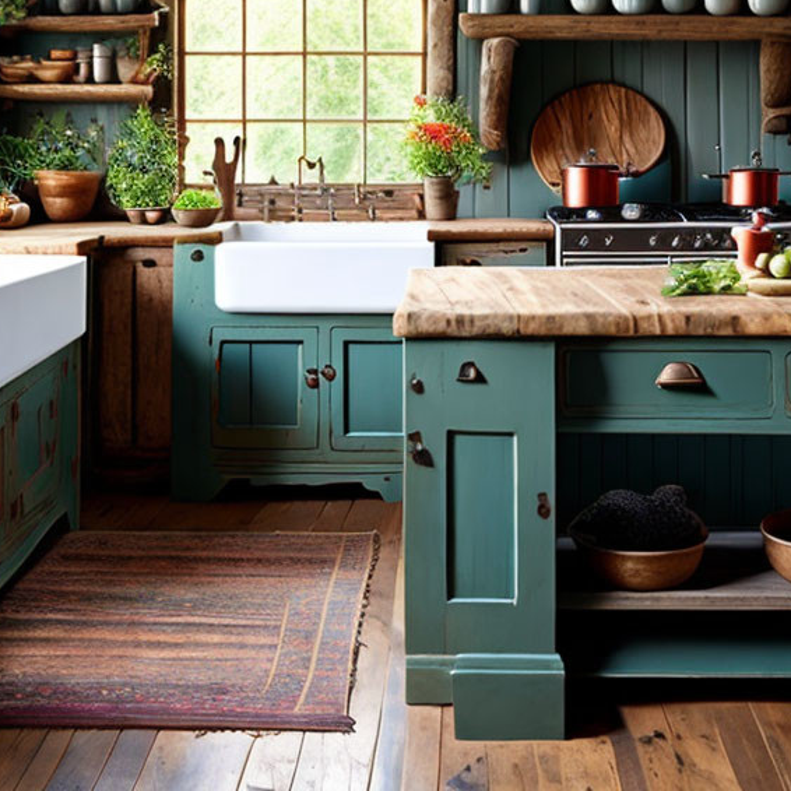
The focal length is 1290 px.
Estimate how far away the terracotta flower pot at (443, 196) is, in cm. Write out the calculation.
Edge pixels: (440, 176), (440, 221)
Real size ~ 18.9 cm
Size in the image = 221 - 176 = 45 px
Depth = focal length * real size / size in the image = 1290 * 18.9 / 45 = 541.8 cm
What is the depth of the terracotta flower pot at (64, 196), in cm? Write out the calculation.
Edge pixels: (34, 182), (102, 182)
Real size ~ 28.8 cm
Size in the image = 102 - 34 = 68 px
Depth = focal length * real size / size in the image = 1290 * 28.8 / 68 = 546.4 cm
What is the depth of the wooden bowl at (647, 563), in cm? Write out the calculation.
Edge pixels: (573, 546), (705, 549)
Real size ~ 28.3 cm
Size in the image = sqrt((705 - 573)**2 + (549 - 546)**2) = 132 px
Depth = focal length * real size / size in the image = 1290 * 28.3 / 132 = 276.6 cm
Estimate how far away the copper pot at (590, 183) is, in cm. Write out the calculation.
Edge pixels: (561, 185), (619, 185)
Real size ~ 23.6 cm
Size in the image = 619 - 561 = 58 px
Depth = focal length * real size / size in the image = 1290 * 23.6 / 58 = 524.9 cm
